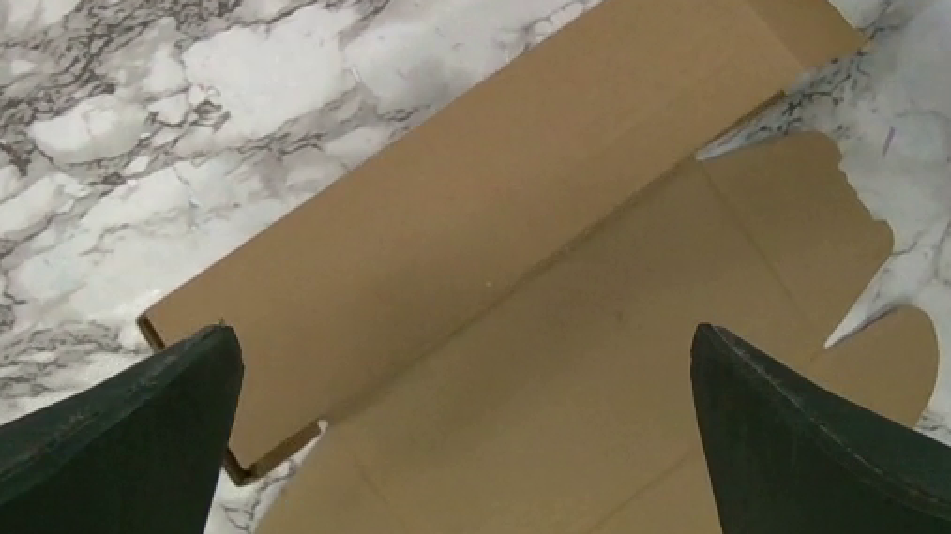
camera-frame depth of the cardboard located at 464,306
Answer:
8.0 in
